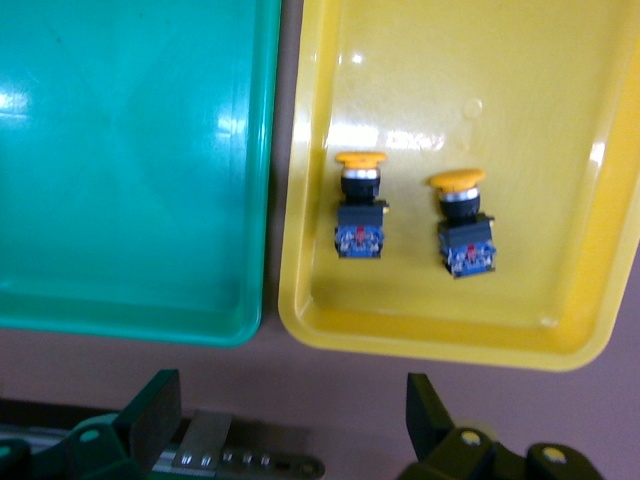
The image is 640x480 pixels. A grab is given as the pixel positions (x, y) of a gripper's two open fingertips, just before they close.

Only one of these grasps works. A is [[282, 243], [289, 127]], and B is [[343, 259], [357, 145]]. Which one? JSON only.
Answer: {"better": "B", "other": "misses"}

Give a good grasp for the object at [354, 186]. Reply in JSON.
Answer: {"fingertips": [[322, 204], [400, 204]]}

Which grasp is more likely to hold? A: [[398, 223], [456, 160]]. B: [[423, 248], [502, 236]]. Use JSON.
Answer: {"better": "B", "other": "slips"}

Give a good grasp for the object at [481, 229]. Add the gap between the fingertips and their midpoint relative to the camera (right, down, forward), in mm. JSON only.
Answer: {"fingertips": [[424, 228], [499, 214]], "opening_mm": 59, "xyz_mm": [110, -16, 305]}

